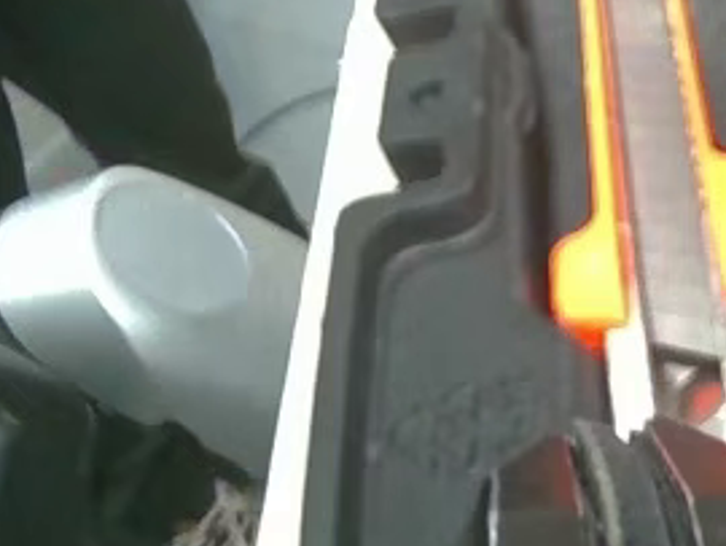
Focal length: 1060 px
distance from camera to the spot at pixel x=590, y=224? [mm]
127 millimetres
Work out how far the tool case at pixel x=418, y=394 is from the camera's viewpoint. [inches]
4.7 inches
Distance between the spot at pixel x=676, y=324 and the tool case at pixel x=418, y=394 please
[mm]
30 millimetres
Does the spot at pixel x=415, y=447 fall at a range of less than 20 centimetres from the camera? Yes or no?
yes
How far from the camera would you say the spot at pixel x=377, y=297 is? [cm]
12.7 centimetres
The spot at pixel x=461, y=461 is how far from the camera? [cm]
11.2 centimetres
